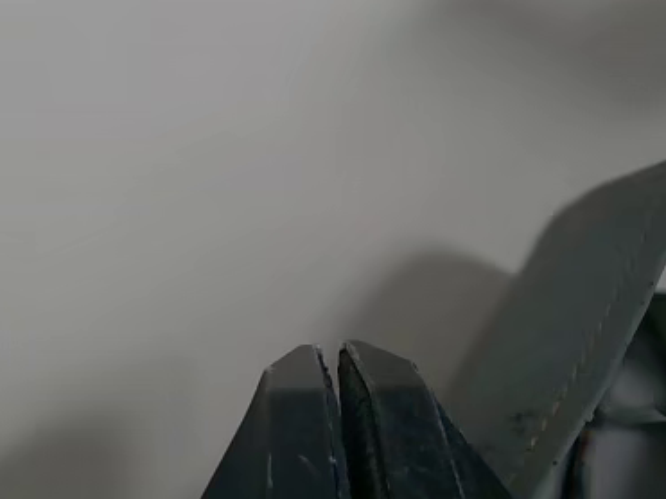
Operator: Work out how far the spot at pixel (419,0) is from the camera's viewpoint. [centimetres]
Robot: about 23.2 centimetres
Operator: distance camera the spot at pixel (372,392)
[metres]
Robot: about 0.076 metres
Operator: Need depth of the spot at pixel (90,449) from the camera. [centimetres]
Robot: about 12.9 centimetres
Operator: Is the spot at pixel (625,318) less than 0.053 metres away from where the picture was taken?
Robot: nope
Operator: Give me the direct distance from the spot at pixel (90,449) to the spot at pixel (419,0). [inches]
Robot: about 6.8 inches
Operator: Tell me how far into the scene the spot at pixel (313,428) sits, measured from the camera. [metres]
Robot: about 0.071 metres
